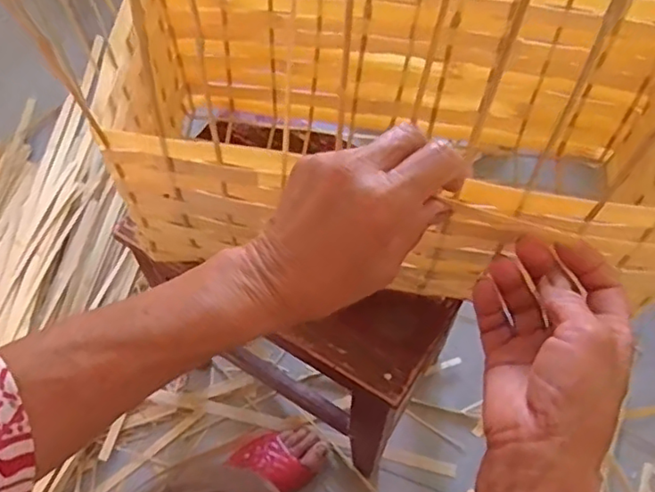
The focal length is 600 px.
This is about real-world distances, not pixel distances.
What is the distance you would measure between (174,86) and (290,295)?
360mm

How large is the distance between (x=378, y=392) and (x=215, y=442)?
1.389 ft

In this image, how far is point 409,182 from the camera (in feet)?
1.021

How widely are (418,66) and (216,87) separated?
0.652 feet

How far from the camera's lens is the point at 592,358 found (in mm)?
303

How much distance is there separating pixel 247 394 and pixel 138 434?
0.168 meters

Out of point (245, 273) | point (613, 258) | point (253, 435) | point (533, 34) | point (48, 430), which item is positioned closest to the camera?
point (48, 430)

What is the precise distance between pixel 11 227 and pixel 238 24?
0.656m

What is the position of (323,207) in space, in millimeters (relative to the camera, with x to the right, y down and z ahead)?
(-3, -19, 315)

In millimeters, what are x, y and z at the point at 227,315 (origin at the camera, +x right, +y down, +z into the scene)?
(-54, 38, 319)

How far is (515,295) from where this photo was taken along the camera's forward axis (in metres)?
0.389

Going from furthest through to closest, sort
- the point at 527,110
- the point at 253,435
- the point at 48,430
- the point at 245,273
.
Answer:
1. the point at 253,435
2. the point at 527,110
3. the point at 245,273
4. the point at 48,430

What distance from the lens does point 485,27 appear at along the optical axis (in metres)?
0.523

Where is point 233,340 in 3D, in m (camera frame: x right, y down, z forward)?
(-0.051, 0.052, 0.319)

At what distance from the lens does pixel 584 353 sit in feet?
1.000

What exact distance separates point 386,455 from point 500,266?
52.1cm

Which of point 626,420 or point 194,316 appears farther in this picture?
point 626,420

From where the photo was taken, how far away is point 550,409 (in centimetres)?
30.1

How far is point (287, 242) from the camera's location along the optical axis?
0.324m

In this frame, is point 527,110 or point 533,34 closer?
point 533,34

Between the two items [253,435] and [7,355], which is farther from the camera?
[253,435]

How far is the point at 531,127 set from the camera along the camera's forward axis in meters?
0.601

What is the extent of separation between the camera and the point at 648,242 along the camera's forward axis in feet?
1.306
